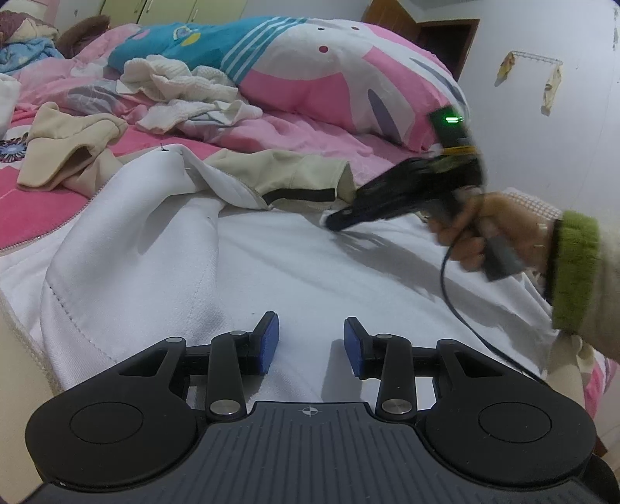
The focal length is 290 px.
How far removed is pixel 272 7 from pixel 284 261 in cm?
260.1

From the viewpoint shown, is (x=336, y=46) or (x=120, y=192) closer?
(x=120, y=192)

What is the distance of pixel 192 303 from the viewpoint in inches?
4.99

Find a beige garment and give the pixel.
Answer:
(66, 147)

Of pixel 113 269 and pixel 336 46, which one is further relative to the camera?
pixel 336 46

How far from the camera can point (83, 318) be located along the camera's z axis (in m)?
0.08

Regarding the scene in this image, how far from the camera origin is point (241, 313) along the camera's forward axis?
0.15 metres

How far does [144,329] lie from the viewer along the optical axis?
0.336ft

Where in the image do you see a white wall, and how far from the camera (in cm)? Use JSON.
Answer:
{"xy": [542, 155], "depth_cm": 122.2}

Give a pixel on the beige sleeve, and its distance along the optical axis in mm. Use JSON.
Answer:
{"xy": [298, 178], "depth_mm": 347}

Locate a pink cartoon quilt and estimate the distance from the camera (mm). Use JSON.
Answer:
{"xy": [329, 78], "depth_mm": 600}

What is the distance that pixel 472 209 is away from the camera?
0.811 ft

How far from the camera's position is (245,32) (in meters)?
0.55

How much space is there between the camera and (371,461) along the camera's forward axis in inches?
1.82

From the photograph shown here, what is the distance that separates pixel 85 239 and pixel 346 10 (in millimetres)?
2897

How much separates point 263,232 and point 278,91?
0.54 m

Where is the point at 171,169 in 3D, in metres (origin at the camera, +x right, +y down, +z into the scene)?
(-0.090, -0.054, 0.165)

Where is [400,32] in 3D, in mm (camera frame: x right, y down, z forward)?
(820, -2057, 2020)

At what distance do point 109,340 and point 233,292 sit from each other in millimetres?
83

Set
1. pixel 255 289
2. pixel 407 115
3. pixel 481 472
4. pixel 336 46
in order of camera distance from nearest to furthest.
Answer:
pixel 481 472 → pixel 255 289 → pixel 336 46 → pixel 407 115

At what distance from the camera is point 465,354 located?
3.32 inches
